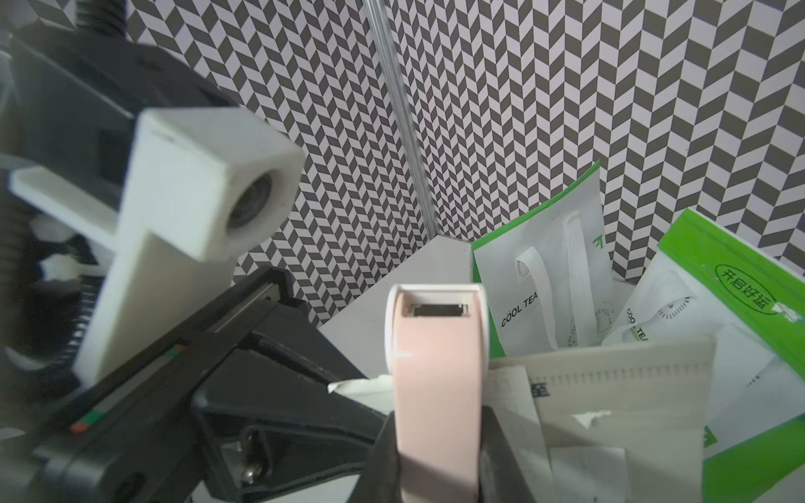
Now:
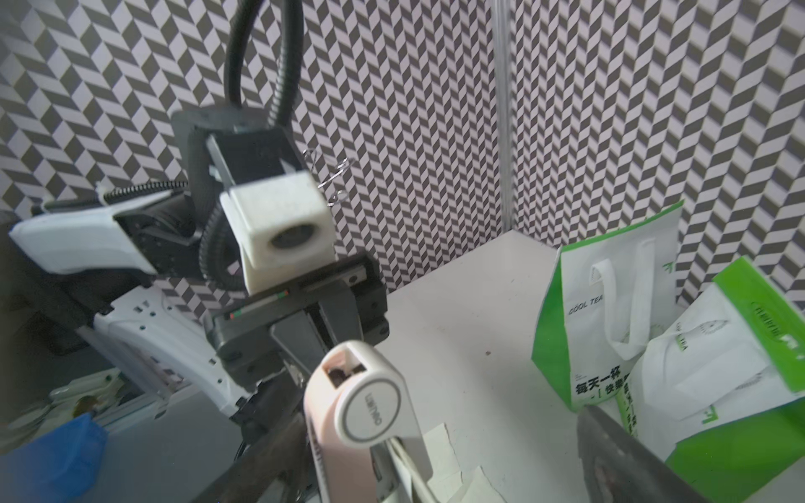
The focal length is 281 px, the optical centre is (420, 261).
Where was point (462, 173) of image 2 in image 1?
[369, 182]
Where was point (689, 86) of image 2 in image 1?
[576, 45]
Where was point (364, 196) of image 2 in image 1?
hidden
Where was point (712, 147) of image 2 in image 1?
[610, 107]
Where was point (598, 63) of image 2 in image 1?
[482, 37]
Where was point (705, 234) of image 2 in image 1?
[622, 200]
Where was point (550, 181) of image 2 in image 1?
[464, 176]
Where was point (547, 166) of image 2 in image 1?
[457, 160]
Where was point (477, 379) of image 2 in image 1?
hidden
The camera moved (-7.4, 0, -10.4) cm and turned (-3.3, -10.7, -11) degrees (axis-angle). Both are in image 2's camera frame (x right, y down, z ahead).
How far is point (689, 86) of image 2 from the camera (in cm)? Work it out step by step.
Same point in image 1: (576, 45)
Lens distortion: small, but non-square pixels can throw off triangulation
Depth by eye ≈ 44.0 cm
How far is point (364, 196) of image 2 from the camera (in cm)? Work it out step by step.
Same point in image 1: hidden, so can't triangulate
Depth by eye ≈ 69.1 cm
